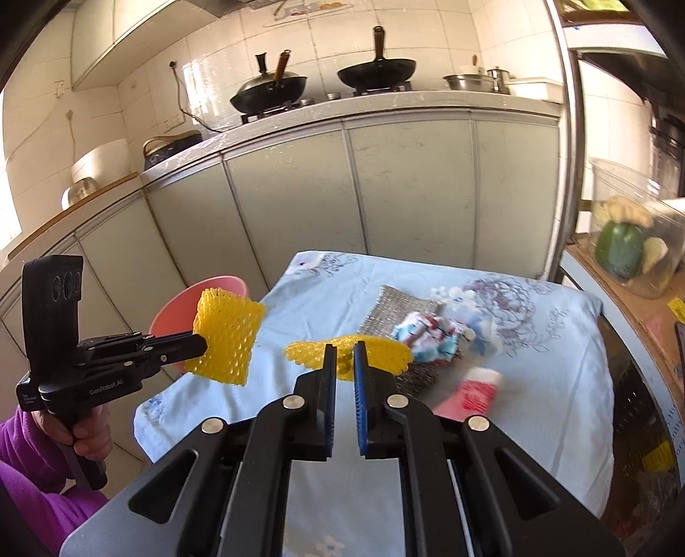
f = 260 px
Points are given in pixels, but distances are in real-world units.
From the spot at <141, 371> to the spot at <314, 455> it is 14.7 centimetres.
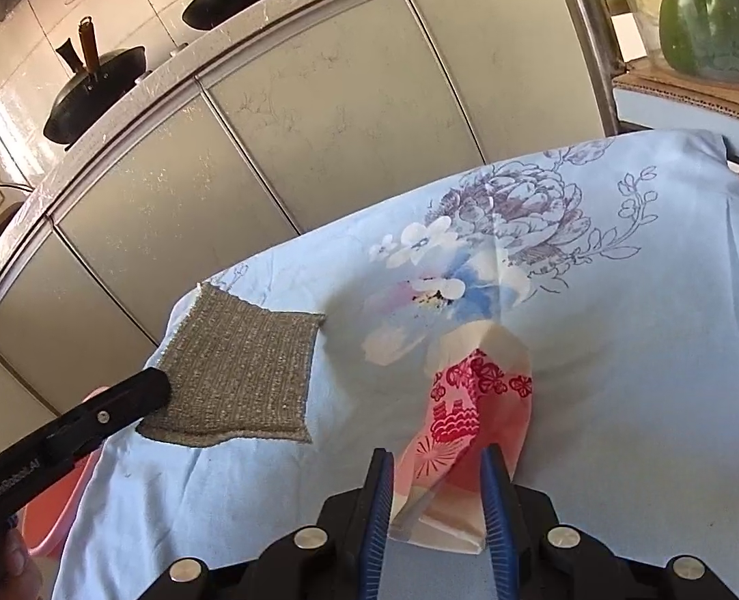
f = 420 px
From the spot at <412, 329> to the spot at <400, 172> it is 62.8 centimetres.
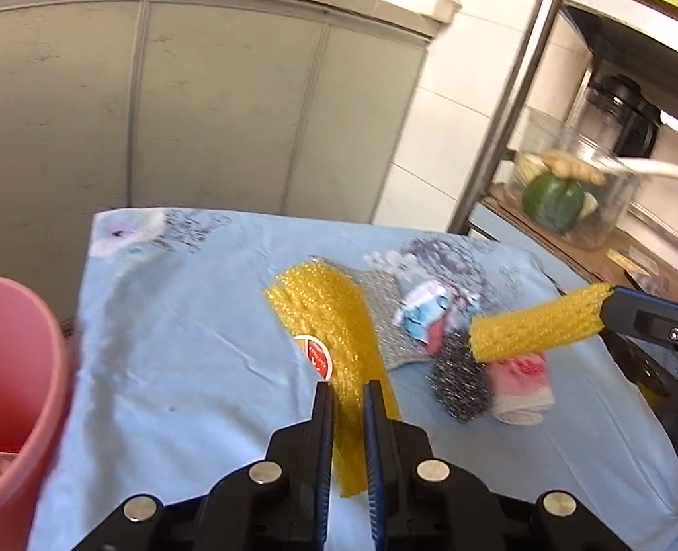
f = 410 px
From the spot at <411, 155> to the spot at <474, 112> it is 24.4 centimetres.
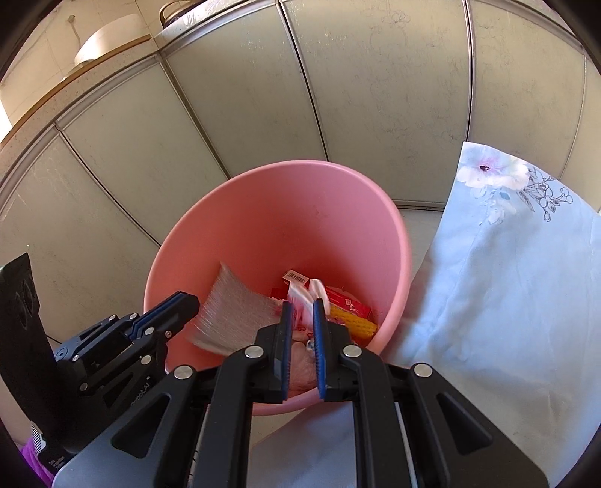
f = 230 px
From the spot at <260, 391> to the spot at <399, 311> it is 8.0 centimetres.
